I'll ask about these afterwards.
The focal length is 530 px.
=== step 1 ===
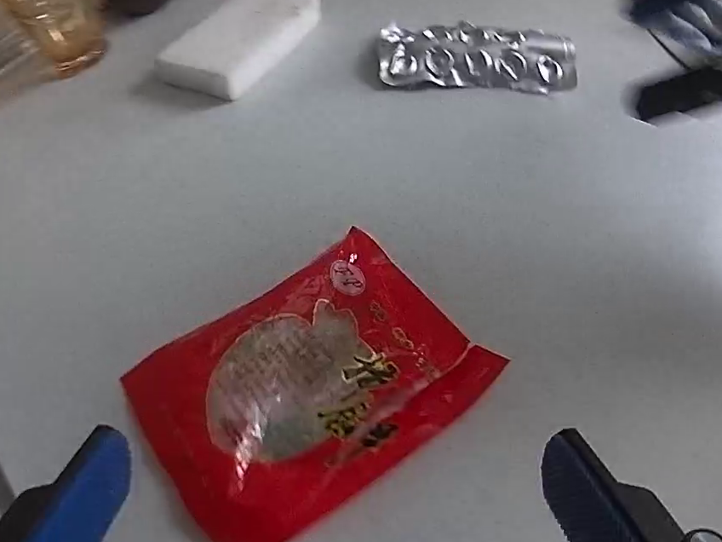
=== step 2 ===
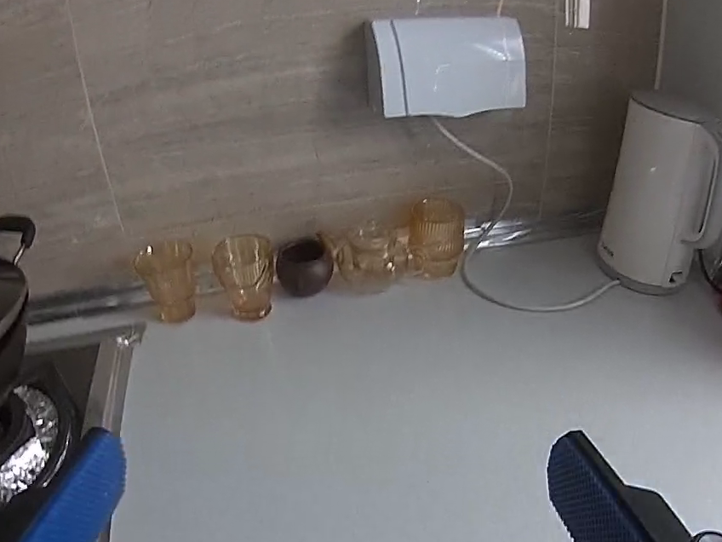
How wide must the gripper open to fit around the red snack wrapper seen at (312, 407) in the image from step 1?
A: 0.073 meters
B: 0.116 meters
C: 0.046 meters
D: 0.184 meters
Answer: B
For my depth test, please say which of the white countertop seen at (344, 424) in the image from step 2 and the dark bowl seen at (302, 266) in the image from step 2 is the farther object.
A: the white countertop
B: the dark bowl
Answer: B
